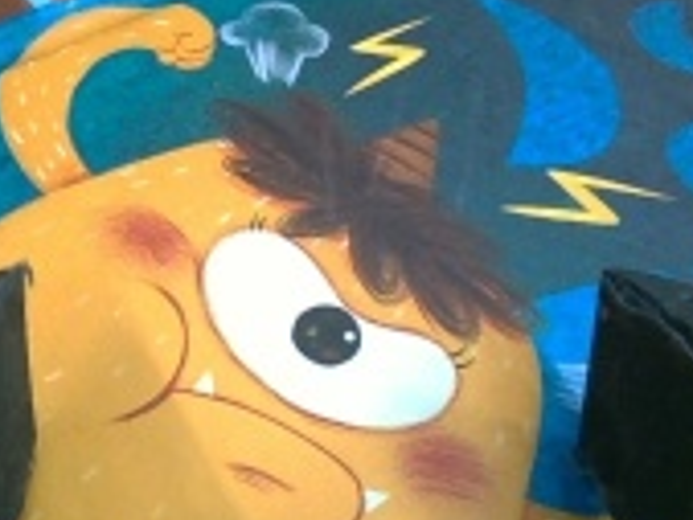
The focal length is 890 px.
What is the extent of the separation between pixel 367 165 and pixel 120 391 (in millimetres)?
47

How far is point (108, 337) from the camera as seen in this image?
10.9 centimetres

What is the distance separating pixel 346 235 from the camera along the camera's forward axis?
0.12 metres

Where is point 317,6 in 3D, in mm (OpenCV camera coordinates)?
(-5, -40, 144)

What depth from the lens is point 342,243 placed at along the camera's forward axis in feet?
0.39

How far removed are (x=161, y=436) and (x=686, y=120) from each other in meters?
0.09

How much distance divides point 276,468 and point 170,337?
21 millimetres

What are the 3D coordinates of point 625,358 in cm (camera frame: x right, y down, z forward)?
(2.6, 0.9, 8.7)

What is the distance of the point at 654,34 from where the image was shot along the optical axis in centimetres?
14.7

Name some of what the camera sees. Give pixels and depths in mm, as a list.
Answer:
- glossy blue book [682,51]: 145 mm

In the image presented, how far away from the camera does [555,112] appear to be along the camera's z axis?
0.14 meters

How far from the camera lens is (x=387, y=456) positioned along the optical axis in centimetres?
10.5

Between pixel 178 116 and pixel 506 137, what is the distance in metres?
0.05

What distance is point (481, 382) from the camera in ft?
0.37

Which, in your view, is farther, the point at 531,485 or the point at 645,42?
the point at 645,42

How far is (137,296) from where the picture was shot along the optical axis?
0.369 feet

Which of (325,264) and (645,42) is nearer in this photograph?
(325,264)
